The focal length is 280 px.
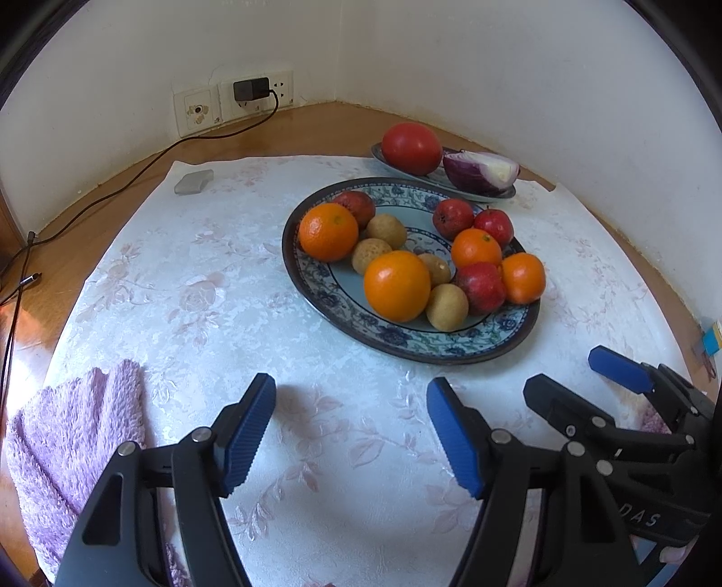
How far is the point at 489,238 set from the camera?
0.158 m

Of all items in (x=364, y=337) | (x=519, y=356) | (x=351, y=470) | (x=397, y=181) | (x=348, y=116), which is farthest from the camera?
(x=348, y=116)

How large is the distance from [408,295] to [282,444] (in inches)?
3.46

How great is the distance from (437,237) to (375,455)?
0.525ft

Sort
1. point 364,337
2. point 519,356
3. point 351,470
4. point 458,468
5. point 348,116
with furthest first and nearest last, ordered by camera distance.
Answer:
point 348,116 → point 519,356 → point 364,337 → point 351,470 → point 458,468

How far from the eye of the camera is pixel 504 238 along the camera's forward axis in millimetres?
171

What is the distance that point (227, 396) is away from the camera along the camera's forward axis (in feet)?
0.384

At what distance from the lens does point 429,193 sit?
0.222 metres

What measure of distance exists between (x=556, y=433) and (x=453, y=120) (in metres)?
0.574

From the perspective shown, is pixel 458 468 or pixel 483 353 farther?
pixel 483 353

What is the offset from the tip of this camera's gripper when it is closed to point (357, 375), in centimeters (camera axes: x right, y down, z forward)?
(0.4, -0.3, 0.1)

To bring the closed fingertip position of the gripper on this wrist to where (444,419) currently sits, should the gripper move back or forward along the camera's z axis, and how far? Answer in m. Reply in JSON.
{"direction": "back", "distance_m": 0.038}

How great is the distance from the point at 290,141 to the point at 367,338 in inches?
13.46

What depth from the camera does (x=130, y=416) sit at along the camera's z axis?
0.094 meters

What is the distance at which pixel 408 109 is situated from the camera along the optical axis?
487mm

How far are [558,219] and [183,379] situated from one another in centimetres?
41.1

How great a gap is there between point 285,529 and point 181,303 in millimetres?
136

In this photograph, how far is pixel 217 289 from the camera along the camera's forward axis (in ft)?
0.512

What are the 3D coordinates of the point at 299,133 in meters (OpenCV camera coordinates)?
(-0.077, -0.273, 0.365)

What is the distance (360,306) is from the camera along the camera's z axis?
0.150m

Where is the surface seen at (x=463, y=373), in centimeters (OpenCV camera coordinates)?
(6.1, 3.5, 13.5)

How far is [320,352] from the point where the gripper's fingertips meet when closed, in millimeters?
20

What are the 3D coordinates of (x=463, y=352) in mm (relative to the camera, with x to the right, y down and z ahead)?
(56, 22, 127)

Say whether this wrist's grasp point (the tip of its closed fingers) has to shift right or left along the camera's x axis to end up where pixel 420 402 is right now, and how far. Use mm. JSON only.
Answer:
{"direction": "right", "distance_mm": 34}

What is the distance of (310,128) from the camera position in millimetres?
387

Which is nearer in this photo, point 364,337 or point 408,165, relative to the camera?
point 364,337

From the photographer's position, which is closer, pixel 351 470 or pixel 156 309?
pixel 351 470
